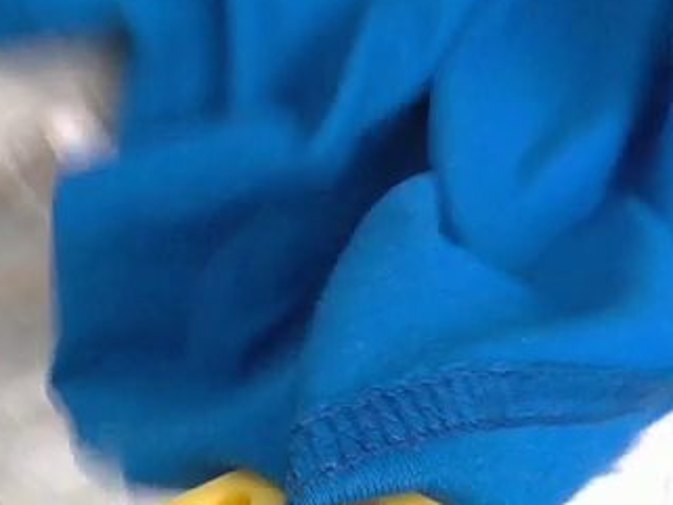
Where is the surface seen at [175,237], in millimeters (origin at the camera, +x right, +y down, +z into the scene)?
(-45, -4, 226)

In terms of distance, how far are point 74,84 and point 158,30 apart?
3.4cm

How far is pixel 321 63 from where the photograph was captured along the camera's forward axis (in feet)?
0.855

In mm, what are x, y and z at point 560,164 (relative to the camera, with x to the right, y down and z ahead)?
(63, -25, 236)

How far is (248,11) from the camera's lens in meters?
0.263

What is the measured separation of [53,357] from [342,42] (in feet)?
0.429

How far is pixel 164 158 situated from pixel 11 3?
0.293ft

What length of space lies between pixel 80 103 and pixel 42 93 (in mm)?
13

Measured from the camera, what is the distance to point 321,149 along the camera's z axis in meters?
0.234

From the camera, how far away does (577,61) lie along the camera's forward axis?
26.1 centimetres

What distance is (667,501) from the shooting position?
27.0 centimetres

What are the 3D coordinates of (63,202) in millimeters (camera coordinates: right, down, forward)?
(-75, -14, 222)

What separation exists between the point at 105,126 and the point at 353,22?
0.089 m

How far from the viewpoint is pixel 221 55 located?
26.8 centimetres

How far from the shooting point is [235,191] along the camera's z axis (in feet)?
0.752

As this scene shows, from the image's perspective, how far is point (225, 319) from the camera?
0.222 metres

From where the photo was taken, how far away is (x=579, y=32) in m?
0.267

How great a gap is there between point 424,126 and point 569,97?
0.046 m
